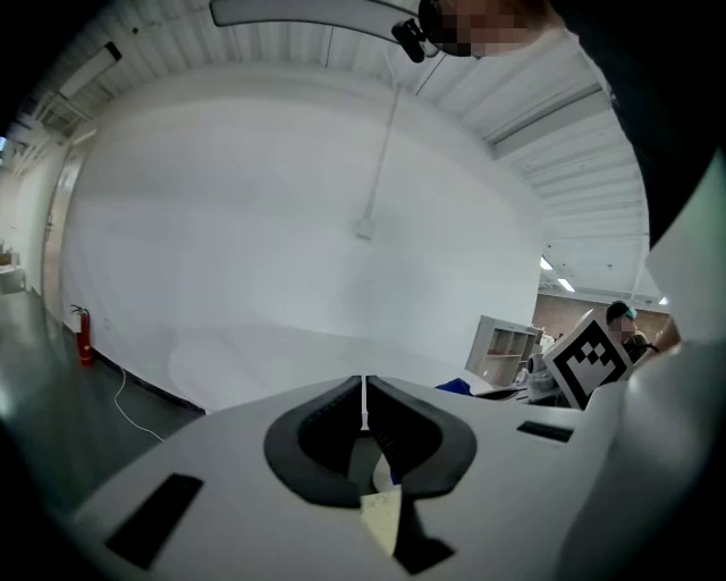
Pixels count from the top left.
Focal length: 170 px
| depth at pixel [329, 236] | 82.1 centimeters |
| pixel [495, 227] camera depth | 106.6 centimeters |
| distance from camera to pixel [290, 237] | 77.9 centimeters |
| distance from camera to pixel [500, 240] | 109.0 centimeters |
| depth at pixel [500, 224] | 108.0 centimeters |
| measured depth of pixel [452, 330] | 105.3 centimeters |
